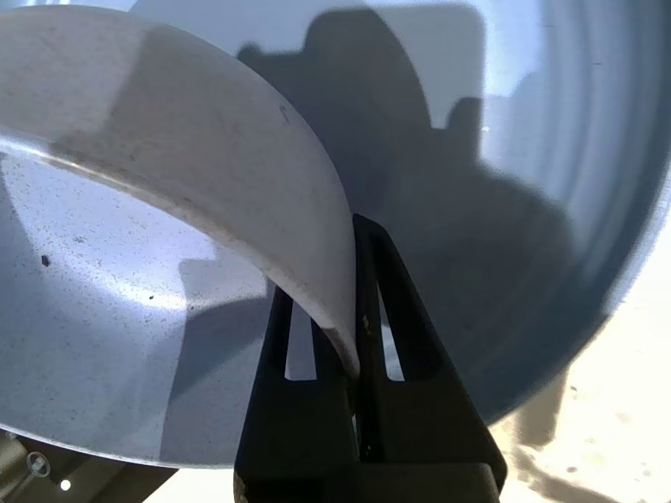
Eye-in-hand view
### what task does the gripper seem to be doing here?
It seems to be holding a pale dish by its rim to pick it up or place it at a larger round dish.

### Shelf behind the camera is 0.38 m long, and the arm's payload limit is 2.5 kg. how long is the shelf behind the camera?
The shelf behind the camera is 0.38 m long.

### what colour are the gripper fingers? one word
Black

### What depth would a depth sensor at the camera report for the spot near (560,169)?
0.139 m.

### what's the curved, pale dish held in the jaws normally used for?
It's normally used for holding food or liquid.

